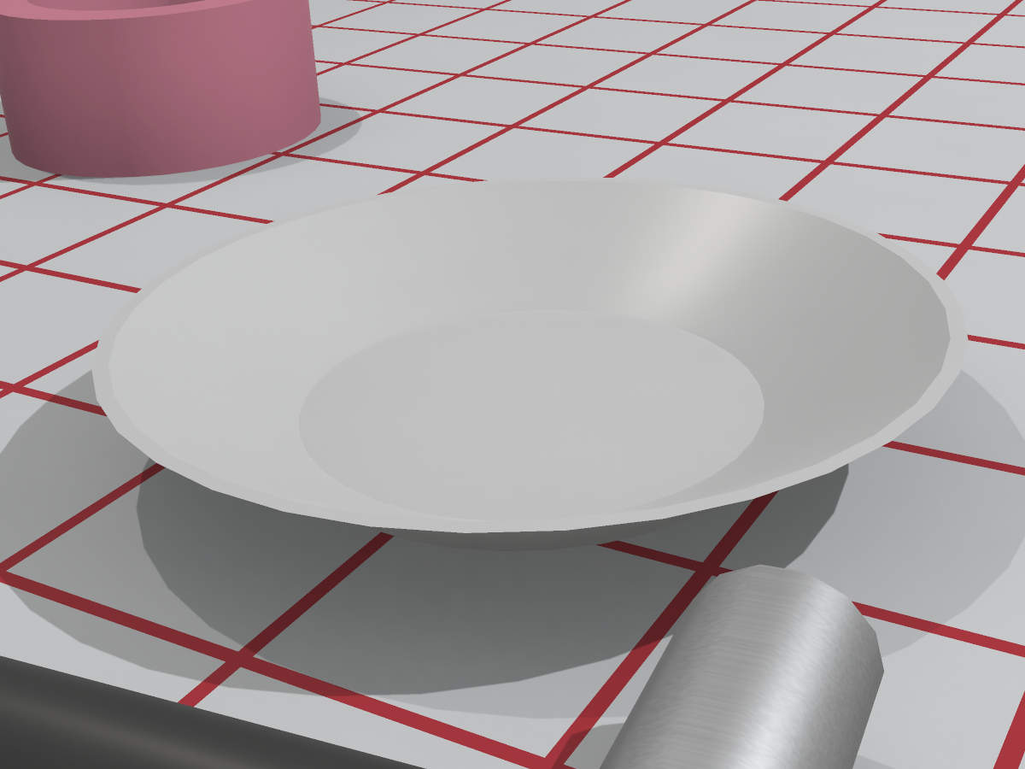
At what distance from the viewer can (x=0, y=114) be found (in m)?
0.52

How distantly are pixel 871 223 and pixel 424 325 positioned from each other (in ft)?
0.42

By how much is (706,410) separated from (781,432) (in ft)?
0.06

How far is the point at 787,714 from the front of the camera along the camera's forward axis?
163 mm

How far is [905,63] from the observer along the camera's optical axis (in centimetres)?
52.5

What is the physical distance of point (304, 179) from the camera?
43.4cm

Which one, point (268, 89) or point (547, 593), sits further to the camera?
point (268, 89)

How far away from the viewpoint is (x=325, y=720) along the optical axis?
205mm

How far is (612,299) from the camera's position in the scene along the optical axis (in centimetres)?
32.3

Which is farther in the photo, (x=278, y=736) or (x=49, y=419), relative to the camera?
(x=49, y=419)

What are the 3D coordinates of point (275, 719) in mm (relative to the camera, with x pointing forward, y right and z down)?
(205, -34, 48)

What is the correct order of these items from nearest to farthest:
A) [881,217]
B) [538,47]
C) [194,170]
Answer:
[881,217]
[194,170]
[538,47]

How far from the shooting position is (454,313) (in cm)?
32.3

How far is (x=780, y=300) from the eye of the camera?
304 millimetres

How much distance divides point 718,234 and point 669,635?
12.9cm

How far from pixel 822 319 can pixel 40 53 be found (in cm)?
26.3

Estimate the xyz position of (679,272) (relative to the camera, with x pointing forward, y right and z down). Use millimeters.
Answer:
(323, 37, -25)

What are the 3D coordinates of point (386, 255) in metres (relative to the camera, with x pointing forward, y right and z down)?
(0.330, -0.029, -0.030)

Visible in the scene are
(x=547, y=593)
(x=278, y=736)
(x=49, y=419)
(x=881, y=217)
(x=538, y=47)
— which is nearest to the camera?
(x=278, y=736)

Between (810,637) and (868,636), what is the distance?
1.2 cm

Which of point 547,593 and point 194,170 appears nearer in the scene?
point 547,593

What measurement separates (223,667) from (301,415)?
2.96 inches

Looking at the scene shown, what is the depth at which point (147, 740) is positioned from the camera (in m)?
0.16
